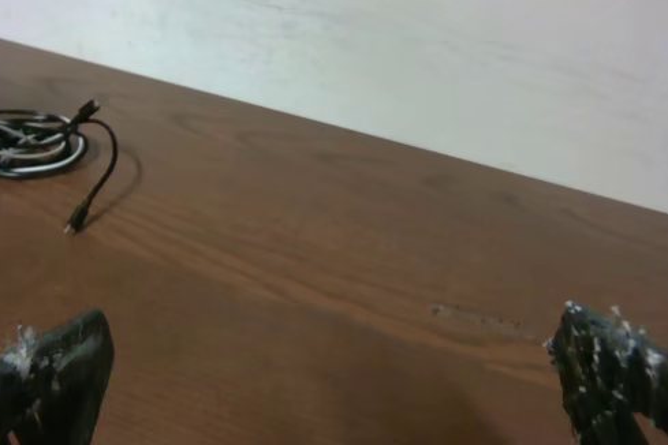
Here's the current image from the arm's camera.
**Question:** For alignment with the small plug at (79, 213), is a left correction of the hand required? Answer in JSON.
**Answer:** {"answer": true}

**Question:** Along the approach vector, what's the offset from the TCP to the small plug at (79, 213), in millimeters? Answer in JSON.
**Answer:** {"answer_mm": 256}

